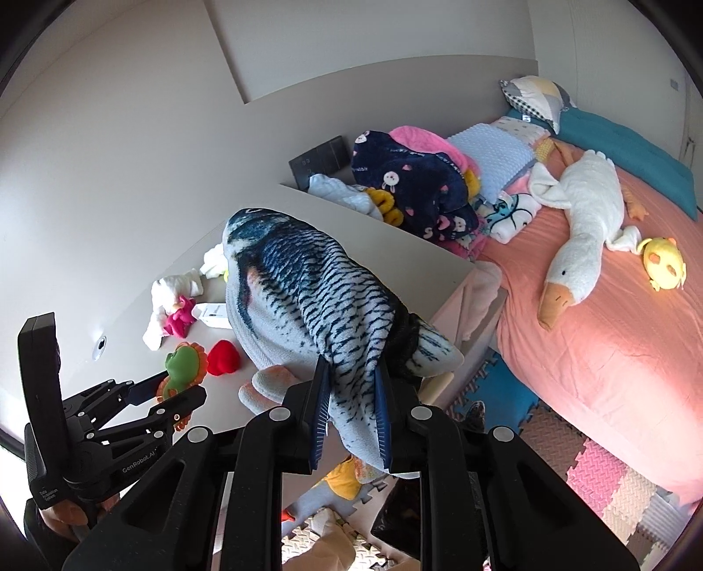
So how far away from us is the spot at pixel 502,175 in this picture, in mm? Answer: approximately 660 millimeters
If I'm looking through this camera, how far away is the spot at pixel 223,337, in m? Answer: approximately 0.335 meters
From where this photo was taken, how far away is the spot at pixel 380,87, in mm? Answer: approximately 625 millimeters
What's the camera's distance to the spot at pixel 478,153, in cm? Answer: approximately 70.3 centimeters
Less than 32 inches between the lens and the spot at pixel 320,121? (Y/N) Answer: Y
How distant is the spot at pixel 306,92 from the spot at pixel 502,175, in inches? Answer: approximately 23.5 inches
